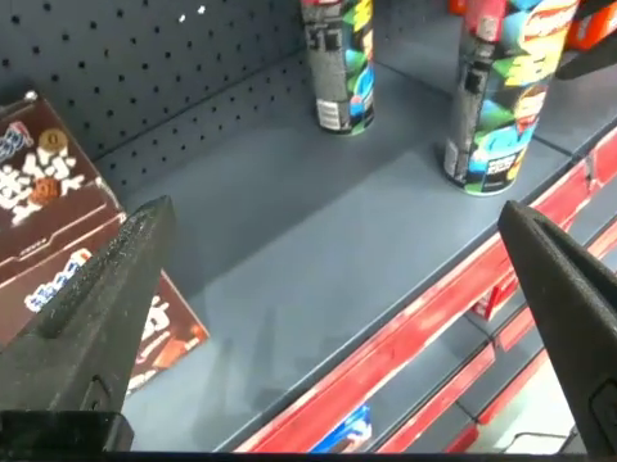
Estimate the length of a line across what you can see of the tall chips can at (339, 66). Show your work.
Physical span ≈ 6.0 cm
Opposite edges: (310, 67), (371, 66)
Span in pixels = √((371 − 310)² + (67 − 66)²) = 61 px
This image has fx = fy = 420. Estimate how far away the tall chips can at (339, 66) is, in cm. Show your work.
Depth = focal length × physical span / span in pixels = 420 × 6.0 / 61 = 41.3 cm
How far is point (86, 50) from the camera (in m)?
0.355
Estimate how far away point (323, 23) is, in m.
0.369
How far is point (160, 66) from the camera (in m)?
0.402
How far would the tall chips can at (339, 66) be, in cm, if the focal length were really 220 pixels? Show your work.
Depth = focal length × physical span / span in pixels = 220 × 6.0 / 61 = 21.6 cm
